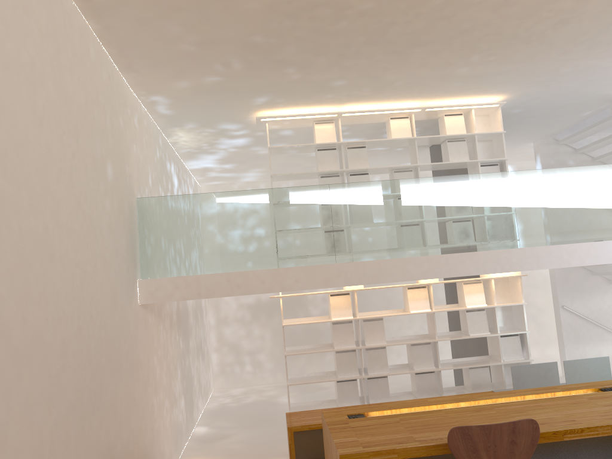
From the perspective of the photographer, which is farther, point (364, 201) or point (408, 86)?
point (408, 86)

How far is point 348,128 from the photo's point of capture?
23.5 feet

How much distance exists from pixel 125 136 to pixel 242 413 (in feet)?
15.9

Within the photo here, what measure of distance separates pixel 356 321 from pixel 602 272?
459 centimetres

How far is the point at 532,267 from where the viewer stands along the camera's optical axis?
16.6 ft

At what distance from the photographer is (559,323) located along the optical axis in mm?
8596

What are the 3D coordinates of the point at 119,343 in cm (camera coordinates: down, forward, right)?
(88, 408, -143)

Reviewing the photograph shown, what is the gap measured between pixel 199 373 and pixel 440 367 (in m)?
3.94

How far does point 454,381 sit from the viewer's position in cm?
894

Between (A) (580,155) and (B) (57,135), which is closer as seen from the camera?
(B) (57,135)

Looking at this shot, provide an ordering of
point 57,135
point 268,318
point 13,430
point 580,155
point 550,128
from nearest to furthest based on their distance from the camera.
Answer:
1. point 13,430
2. point 57,135
3. point 550,128
4. point 580,155
5. point 268,318

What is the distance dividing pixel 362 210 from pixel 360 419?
2672 mm

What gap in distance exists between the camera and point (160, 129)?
647 cm

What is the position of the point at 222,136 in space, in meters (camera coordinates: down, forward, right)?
(-1.23, 7.01, -1.11)

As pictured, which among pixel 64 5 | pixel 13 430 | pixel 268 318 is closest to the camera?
pixel 13 430

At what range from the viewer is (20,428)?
2.41 m

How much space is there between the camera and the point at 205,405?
8706 millimetres

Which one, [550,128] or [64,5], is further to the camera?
[550,128]

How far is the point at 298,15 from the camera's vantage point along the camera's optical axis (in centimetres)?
411

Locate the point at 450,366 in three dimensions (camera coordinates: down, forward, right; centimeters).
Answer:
(160, 619, 169)

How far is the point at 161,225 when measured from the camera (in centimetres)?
495

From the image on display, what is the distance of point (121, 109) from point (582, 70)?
473cm

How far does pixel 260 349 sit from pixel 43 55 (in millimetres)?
7781
